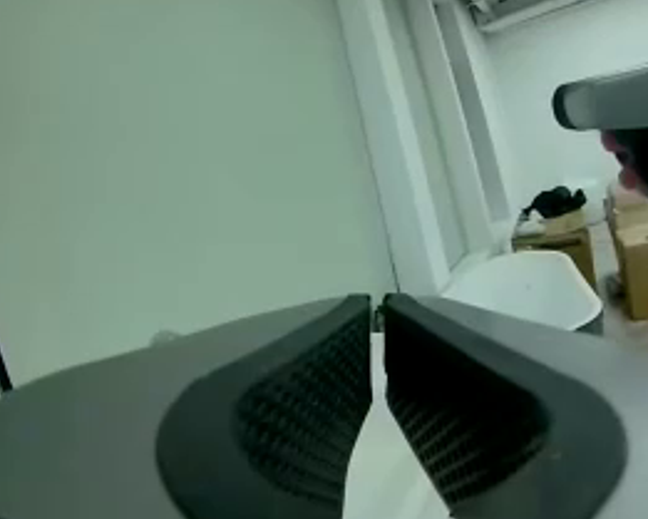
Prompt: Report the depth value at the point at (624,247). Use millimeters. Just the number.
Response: 1689

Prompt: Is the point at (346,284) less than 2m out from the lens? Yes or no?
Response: yes

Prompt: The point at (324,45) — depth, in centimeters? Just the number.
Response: 147.6

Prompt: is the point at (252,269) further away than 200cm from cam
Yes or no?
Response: no

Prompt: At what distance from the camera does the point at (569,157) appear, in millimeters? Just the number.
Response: 3911

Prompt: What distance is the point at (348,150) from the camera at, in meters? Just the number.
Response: 1.598

